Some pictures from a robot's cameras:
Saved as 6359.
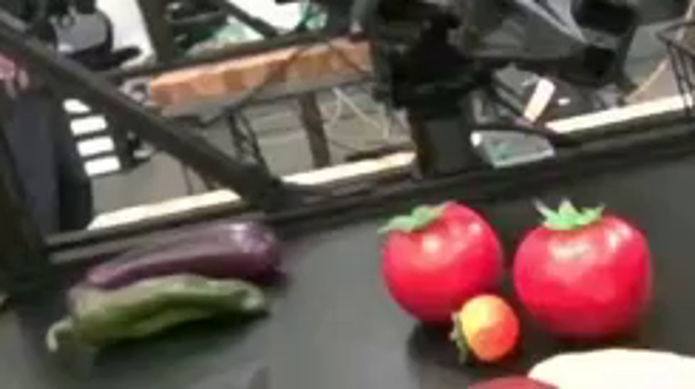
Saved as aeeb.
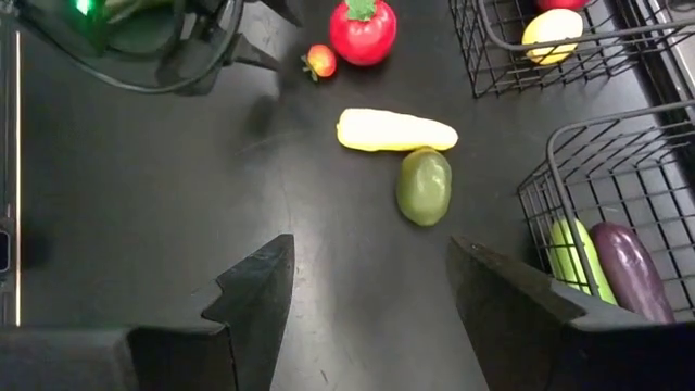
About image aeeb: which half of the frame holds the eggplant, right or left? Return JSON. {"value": "right"}
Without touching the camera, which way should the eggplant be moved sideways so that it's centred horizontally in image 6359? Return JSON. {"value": "right"}
